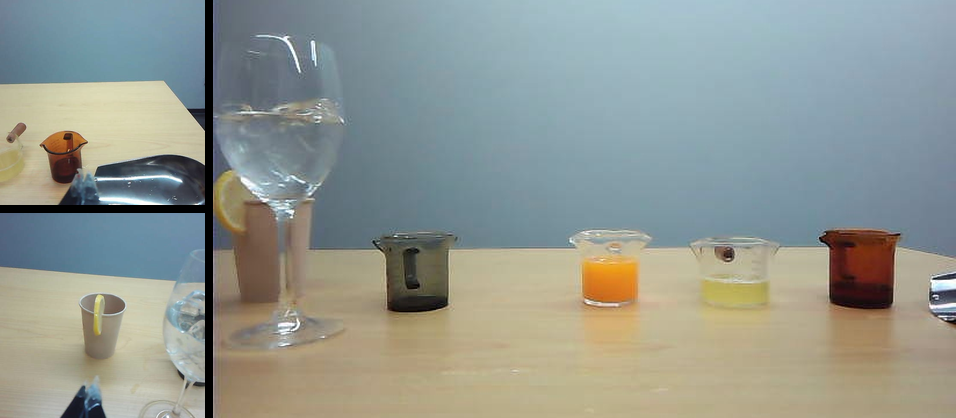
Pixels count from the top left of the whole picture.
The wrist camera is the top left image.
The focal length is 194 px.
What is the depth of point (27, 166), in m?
0.34
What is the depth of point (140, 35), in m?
1.65
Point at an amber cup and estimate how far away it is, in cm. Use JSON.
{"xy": [64, 155], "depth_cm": 27.9}
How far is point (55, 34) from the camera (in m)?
1.59
